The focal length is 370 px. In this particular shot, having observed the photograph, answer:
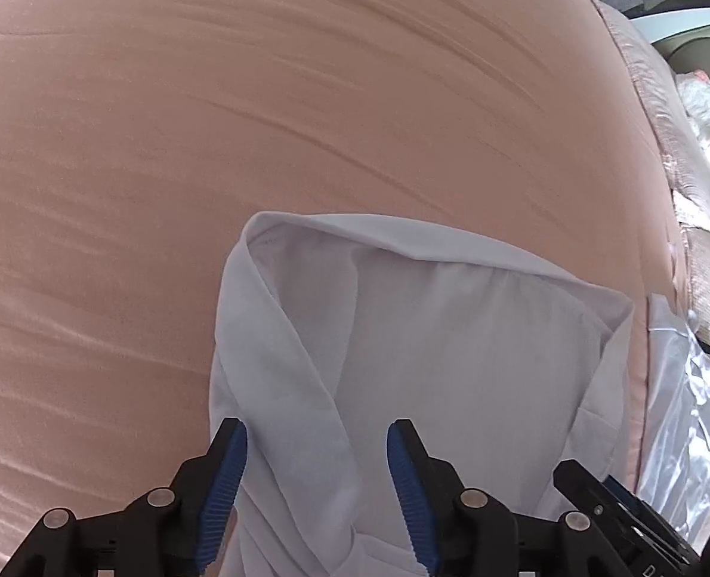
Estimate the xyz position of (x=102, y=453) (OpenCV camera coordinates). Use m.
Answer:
(-0.077, 0.049, 0.085)

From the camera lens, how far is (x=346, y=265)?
0.449 ft

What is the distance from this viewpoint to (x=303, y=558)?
10.8 cm

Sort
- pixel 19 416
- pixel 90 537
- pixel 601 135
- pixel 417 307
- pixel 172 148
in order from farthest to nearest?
pixel 601 135 > pixel 417 307 > pixel 172 148 > pixel 19 416 > pixel 90 537

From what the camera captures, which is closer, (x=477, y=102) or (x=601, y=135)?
(x=477, y=102)

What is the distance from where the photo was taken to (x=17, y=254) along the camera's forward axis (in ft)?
0.27

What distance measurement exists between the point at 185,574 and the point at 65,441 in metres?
0.06

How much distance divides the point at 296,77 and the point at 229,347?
112 mm

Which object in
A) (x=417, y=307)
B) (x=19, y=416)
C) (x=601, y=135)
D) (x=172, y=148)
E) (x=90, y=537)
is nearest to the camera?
(x=90, y=537)

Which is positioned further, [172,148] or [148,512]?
[172,148]

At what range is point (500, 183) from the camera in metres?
0.17

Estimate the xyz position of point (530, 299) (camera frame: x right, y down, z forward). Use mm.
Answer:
(92, 4, 178)

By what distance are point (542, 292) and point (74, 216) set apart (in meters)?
0.21

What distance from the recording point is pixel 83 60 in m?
0.10

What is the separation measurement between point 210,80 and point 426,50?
0.397 ft

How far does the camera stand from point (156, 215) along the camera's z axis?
106 millimetres

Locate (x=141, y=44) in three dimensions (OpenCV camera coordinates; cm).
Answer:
(-8.4, -10.7, 11.0)

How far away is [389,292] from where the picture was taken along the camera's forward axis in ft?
0.47

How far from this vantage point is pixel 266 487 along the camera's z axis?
0.11m

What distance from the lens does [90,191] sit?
0.10 m

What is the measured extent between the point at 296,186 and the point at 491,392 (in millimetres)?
125

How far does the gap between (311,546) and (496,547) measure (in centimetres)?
8.1

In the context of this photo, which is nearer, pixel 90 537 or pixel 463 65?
pixel 90 537
